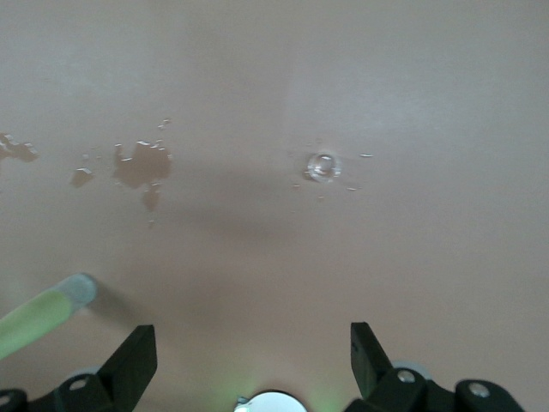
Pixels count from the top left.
**Question:** Tell me the distance from the viewpoint to the surface at (341, 221).
**Answer:** 64.1 centimetres

**Question:** For this image, determine the depth of the surface at (191, 130).
**Answer:** 63.7 centimetres

**Question:** From this vantage point, how far off is the surface at (520, 263)?
**Answer:** 61.6 centimetres

**Question:** What's the camera's distance to the surface at (135, 31)?
**Answer:** 61.1 centimetres

**Question:** Can you tell how far the surface at (76, 397) is from the camera?
**Answer:** 9.6 centimetres

**Question:** How far away from the viewer does the surface at (426, 216) sit?
**Answer:** 62.0 centimetres

**Question:** How far are the surface at (341, 221) and the surface at (76, 397) from each other?
**Answer:** 57.6 centimetres

**Question:** How far off is the surface at (22, 99) from whoever took this picture?
**Answer:** 66.5 centimetres

